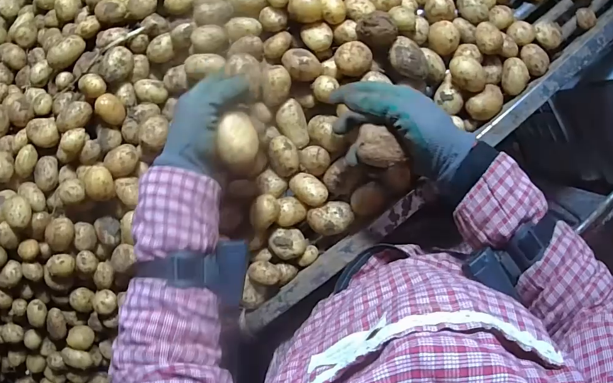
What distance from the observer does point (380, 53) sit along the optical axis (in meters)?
0.50

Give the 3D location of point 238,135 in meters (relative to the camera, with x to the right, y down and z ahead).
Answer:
(-0.071, -0.061, 0.410)

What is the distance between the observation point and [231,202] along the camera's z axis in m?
0.55

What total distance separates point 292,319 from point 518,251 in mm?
343

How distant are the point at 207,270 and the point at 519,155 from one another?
1.37 m

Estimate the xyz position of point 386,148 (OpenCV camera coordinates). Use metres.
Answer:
(0.083, -0.046, 0.396)

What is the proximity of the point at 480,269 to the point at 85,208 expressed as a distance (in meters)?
0.55

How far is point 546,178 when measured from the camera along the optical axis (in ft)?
3.98

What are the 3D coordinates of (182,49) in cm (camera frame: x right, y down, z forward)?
(-17.4, -22.2, 53.9)

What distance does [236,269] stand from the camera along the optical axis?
38.6 cm

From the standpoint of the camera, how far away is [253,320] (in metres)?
0.56

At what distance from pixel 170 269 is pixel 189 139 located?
137 millimetres

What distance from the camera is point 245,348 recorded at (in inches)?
22.19

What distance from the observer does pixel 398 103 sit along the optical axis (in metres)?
0.38

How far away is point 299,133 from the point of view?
1.793 feet

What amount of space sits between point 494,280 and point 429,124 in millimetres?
162

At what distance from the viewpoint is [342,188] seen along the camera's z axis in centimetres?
54.4

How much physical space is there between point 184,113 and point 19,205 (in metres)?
0.31
